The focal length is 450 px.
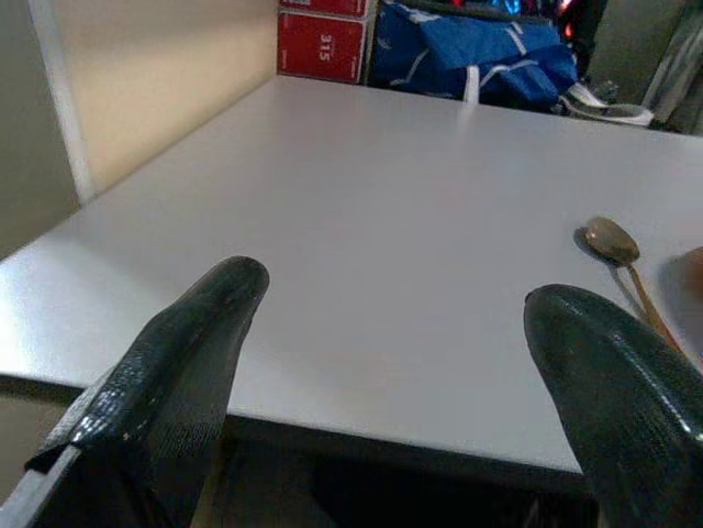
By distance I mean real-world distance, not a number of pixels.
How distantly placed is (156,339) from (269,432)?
14.8 centimetres

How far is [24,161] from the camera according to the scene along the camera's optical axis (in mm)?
300

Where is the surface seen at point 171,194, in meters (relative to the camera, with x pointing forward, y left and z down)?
(0.355, 0.145, -0.055)

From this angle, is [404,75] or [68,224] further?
[404,75]

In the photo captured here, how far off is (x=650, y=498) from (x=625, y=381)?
1.6 cm

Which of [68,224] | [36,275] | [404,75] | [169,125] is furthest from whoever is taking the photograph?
[404,75]

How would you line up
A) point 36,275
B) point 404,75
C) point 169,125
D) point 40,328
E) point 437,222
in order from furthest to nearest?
point 404,75 > point 169,125 > point 437,222 > point 36,275 > point 40,328

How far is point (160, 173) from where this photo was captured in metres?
0.385

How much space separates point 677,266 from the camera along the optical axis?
0.347 meters

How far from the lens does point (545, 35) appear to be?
0.774 meters

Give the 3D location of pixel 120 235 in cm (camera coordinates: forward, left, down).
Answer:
(29.8, 15.7, -1.9)

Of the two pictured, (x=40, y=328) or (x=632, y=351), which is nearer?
(x=632, y=351)

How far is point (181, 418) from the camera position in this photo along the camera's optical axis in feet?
0.215

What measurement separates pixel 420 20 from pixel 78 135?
1.950ft

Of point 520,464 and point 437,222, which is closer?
point 520,464

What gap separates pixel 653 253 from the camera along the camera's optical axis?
14.24 inches

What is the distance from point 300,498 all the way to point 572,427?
2.879ft

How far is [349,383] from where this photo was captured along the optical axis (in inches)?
8.54

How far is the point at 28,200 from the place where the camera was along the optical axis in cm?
31.4

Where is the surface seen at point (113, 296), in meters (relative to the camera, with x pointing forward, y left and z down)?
(0.249, 0.135, 0.018)

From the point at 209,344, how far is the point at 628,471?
0.222ft

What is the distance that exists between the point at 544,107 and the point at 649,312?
62.5 centimetres

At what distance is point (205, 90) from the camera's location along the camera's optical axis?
52.9 cm
